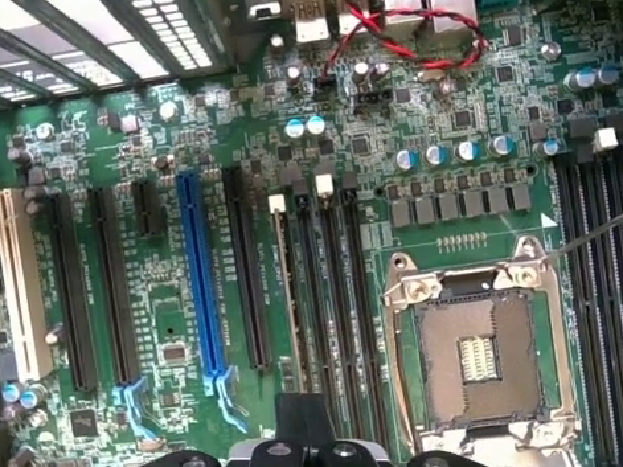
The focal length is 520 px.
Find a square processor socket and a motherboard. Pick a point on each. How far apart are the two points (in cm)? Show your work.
Square processor socket: pixel (476, 341), depth ≈ 23.0 cm
Motherboard: pixel (185, 252), depth ≈ 23.8 cm
Difference across the image ≈ 13.6 cm
Depth difference = 23.8 - 23.0 = 0.8 cm
Distance = √(difference across the image² + depth difference²) = √(13.6² + 0.8²) = 13.6 cm
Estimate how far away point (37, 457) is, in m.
0.24
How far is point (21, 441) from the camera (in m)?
0.24
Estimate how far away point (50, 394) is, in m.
0.24
